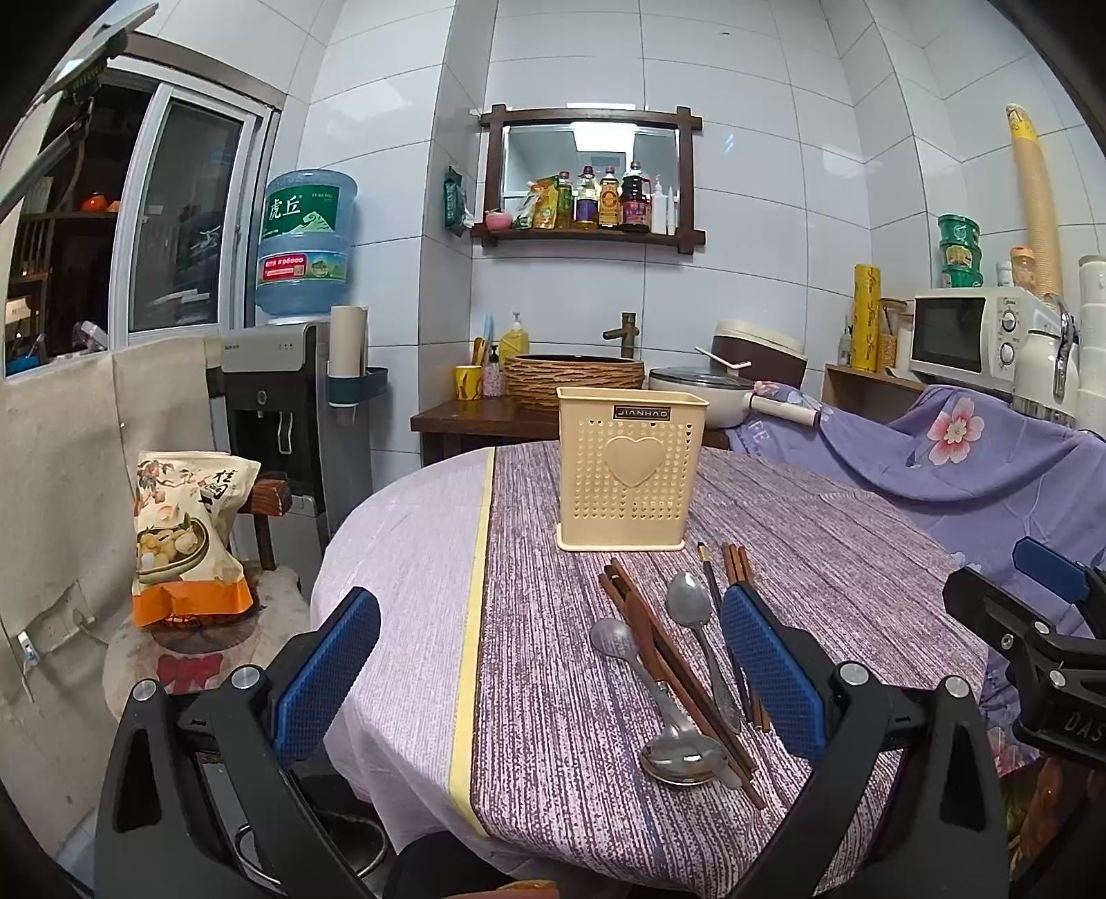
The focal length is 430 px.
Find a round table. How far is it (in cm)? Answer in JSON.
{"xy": [401, 554], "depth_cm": 39.8}
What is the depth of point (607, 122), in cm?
111.5
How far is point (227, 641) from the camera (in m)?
0.352
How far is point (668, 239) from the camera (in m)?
1.188
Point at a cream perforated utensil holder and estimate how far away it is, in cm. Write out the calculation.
Location: (633, 478)
Endpoints: (560, 469), (696, 469)
Apparent span = 696 - 560 = 136 px
True span ≈ 13.4 cm
Depth = focal length * true span / apparent span = 430 * 13.4 / 136 = 42.4 cm
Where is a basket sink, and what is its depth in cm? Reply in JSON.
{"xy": [574, 374], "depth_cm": 99.8}
